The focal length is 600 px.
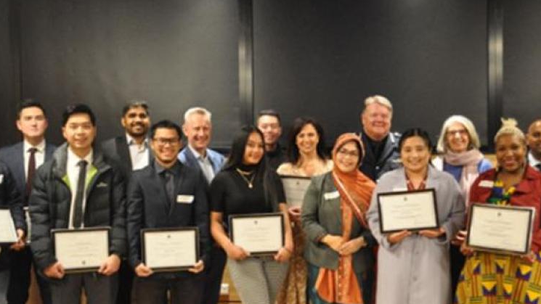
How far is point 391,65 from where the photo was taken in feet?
17.2

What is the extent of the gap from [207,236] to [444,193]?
137 cm

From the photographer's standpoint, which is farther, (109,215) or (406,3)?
(406,3)

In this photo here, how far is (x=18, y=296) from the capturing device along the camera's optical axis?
3.90 meters

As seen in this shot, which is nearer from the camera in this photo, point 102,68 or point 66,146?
point 66,146

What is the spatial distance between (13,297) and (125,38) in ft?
8.33

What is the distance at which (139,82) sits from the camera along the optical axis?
5462 millimetres

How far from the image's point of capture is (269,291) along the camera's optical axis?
353 cm

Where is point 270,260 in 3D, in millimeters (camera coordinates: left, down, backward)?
(0, 635, -3493)

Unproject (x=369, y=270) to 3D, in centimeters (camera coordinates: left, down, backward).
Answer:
(-58, 70, -348)

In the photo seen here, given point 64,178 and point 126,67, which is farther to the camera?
point 126,67

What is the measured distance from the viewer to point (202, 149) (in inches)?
161

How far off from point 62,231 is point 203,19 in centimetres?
270

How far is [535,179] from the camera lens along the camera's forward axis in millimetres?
3073

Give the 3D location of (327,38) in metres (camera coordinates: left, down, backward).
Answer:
(-0.51, -1.00, -5.27)

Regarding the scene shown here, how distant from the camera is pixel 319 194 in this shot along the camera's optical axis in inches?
137

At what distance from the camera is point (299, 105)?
531cm

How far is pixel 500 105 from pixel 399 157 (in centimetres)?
177

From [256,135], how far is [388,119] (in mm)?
1041

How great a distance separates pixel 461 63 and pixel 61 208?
11.6 feet

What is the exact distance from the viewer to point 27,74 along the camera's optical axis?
5585mm
